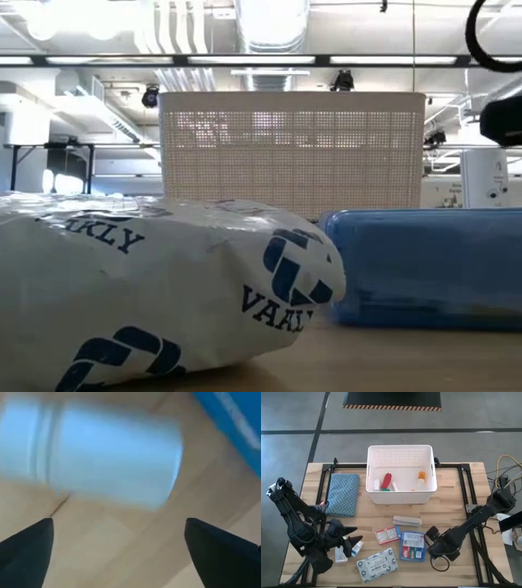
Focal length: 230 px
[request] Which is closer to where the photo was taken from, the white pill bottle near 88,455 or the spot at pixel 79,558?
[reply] white pill bottle near 88,455
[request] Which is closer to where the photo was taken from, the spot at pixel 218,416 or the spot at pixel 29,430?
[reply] spot at pixel 29,430
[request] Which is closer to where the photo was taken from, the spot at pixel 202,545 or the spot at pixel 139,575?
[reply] spot at pixel 202,545
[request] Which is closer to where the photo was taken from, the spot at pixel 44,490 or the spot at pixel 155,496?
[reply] spot at pixel 155,496
